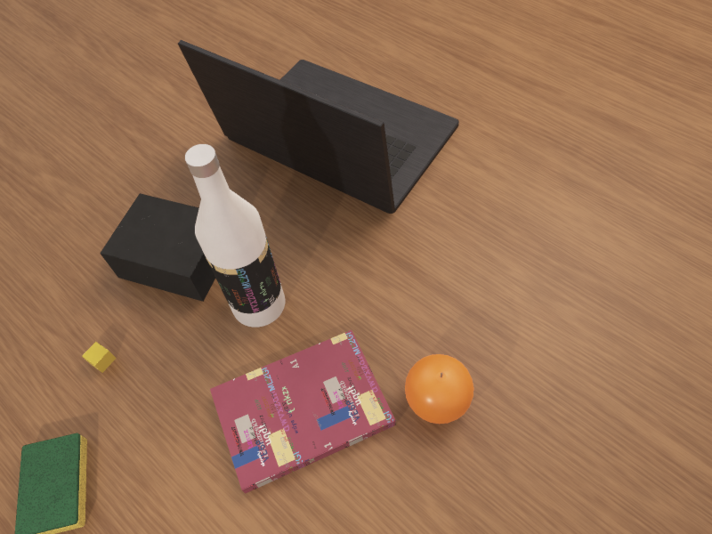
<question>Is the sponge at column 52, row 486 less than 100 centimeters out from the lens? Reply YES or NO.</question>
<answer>YES</answer>
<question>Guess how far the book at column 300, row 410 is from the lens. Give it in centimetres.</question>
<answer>72.8</answer>
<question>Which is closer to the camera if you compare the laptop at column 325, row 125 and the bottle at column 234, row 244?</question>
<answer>bottle</answer>
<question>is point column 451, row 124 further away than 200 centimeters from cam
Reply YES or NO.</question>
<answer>NO</answer>
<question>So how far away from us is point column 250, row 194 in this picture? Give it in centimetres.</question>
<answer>94.4</answer>
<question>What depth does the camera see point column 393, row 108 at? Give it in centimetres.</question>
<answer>101.6</answer>
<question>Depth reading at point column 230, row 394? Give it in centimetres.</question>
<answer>74.4</answer>
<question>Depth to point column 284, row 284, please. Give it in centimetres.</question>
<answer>85.0</answer>
